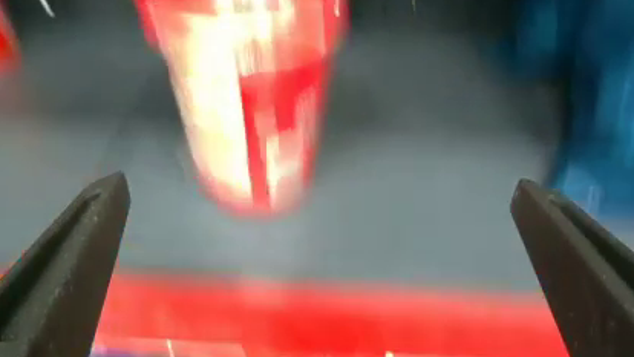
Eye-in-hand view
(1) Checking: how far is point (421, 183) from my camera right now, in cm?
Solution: It's roughly 29.5 cm from the lens.
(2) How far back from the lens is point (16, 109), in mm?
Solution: Depth: 339 mm.
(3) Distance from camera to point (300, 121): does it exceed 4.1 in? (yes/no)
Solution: Yes.
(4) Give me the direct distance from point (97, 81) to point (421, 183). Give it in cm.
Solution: Close to 24.4 cm.
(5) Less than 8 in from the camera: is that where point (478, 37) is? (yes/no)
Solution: No.
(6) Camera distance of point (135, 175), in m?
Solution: 0.291 m from the camera.
